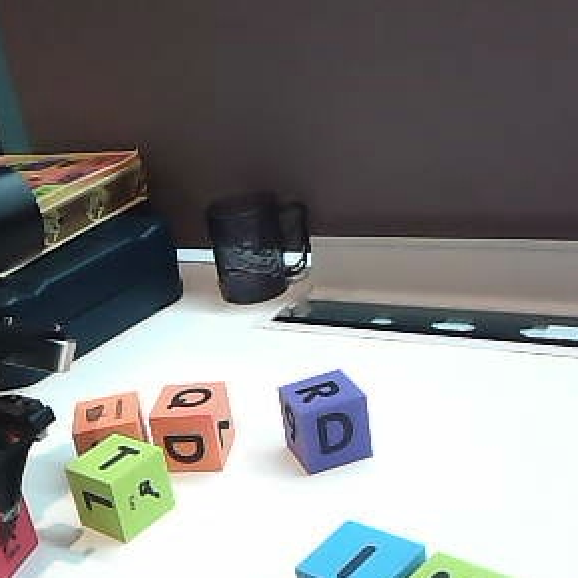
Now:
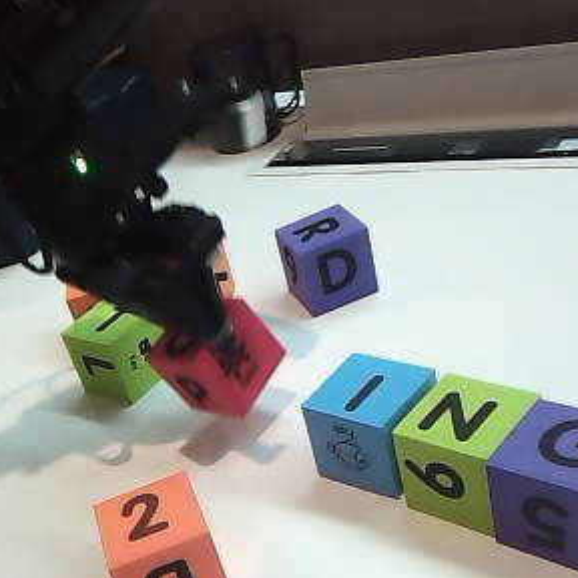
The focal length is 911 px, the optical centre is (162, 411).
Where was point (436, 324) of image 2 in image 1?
[426, 495]
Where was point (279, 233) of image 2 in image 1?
[282, 391]
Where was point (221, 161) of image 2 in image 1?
[229, 310]
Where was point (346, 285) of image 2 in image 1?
[342, 448]
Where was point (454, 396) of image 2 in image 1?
[443, 575]
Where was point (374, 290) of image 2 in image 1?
[368, 454]
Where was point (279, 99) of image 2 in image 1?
[288, 258]
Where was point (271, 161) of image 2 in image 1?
[277, 316]
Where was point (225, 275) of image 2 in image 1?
[227, 424]
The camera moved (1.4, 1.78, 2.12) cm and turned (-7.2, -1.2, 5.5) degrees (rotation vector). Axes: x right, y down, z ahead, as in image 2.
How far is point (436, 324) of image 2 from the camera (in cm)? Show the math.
In image 1: (426, 495)
Lens distortion: small
Corrected for the turn = (426, 495) rotated by (7.2, 1.2, -5.5) degrees = (448, 354)
Parallax in y = 354 - 324 = 30 px
Pixels from centre = 354 - 411 = -57 px
Depth = (focal length × move down - pixels from centre × move ahead) / parallax = (911 × 1.78 - (-57) × 2.12) / 30 = (1621.58 - (-120.84)) / 30 = 1742.42 / 30 = 58.1 cm
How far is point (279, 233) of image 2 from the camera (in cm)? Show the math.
In image 1: (282, 391)
Lens distortion: small
Corrected for the turn = (282, 391) rotated by (7.2, 1.2, -5.5) degrees = (295, 263)
Parallax in y = 263 - 233 = 30 px
Pixels from centre = 263 - 411 = -148 px
Depth = (focal length × move down - pixels from centre × move ahead) / parallax = (911 × 1.78 - (-148) × 2.12) / 30 = (1621.58 - (-313.76)) / 30 = 1935.34 / 30 = 64.5 cm
